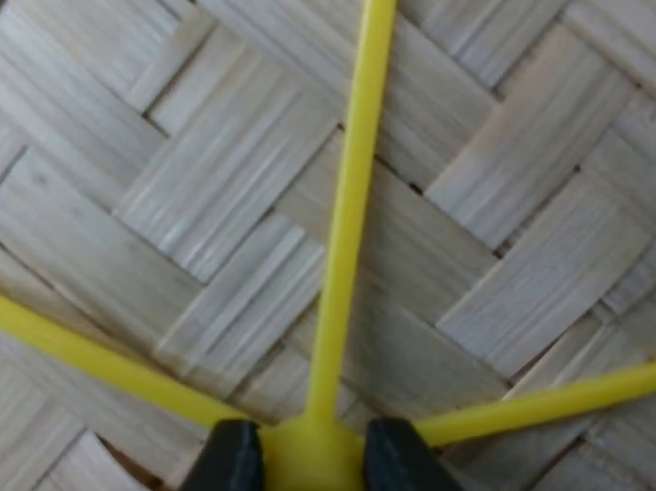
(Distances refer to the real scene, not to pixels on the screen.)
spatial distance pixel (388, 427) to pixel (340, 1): 2 inches
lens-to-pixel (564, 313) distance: 5 inches
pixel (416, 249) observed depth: 5 inches
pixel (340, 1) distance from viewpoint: 4 inches
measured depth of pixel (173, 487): 5 inches
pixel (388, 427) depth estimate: 4 inches
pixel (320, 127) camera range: 5 inches
